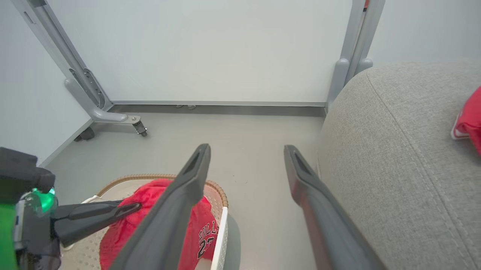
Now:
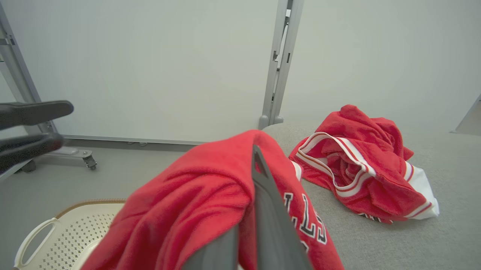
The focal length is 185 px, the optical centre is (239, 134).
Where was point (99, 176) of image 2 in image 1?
[150, 143]
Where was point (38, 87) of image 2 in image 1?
[79, 51]
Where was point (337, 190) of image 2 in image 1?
out of view
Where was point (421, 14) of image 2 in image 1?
out of view
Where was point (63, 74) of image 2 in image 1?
[98, 32]
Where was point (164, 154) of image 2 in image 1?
[213, 117]
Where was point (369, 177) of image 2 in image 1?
out of view
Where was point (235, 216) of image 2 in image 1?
moved
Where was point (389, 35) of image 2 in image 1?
out of view
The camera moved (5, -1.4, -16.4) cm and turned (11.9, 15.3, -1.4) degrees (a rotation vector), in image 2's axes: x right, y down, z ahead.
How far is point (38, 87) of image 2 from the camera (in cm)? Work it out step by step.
Same point in image 1: (79, 51)
Lens distortion: too large to triangulate
Depth by eye ≈ 71.4 cm
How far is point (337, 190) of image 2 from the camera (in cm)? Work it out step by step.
Same point in image 1: out of view, so can't triangulate
Depth by eye ≈ 26.9 cm
